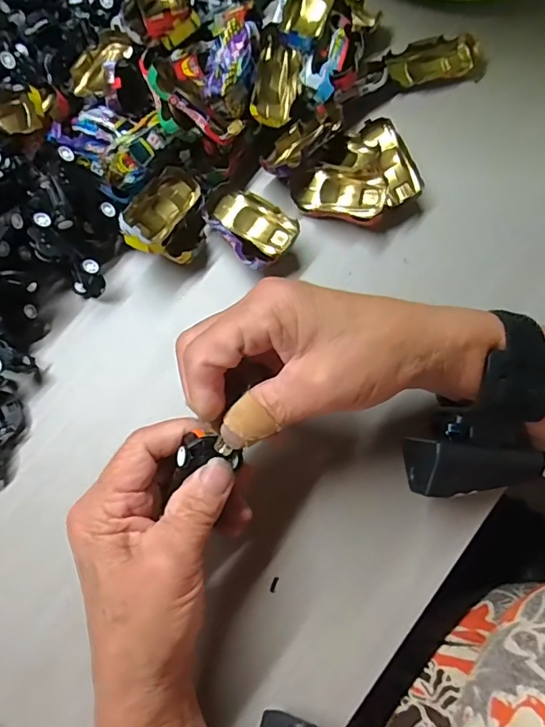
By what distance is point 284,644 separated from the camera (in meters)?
0.275

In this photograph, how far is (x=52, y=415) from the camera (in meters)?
0.314

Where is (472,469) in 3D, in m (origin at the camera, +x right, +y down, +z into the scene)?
(0.105, 0.055, 0.257)

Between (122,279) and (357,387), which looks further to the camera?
(122,279)

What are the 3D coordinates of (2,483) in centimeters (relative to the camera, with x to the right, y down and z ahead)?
(-16.7, 7.4, 30.4)

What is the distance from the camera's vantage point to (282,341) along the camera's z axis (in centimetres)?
21.1

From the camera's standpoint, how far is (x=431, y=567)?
0.282 meters

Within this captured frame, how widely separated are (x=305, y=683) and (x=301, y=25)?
1.328 feet

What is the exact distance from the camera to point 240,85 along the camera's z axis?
1.053ft

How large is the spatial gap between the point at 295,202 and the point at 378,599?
25.5 centimetres

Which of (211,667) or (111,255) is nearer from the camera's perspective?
(211,667)

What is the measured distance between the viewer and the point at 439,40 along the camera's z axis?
361mm

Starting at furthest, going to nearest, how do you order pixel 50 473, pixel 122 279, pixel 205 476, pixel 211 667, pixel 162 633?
pixel 122 279 → pixel 50 473 → pixel 211 667 → pixel 205 476 → pixel 162 633

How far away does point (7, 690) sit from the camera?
0.275 m

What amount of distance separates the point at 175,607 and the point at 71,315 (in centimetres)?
20.8

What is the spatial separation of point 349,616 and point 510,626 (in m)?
0.084

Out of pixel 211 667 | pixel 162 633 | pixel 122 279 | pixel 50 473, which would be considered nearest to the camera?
pixel 162 633

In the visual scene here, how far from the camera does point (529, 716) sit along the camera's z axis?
0.663ft

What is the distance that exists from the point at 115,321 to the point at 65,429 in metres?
0.077

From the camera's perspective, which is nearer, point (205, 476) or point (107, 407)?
point (205, 476)

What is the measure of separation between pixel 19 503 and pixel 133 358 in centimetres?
11.2

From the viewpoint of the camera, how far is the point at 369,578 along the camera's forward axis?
28.4cm

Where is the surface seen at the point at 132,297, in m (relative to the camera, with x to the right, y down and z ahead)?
(-0.095, -0.045, 0.333)
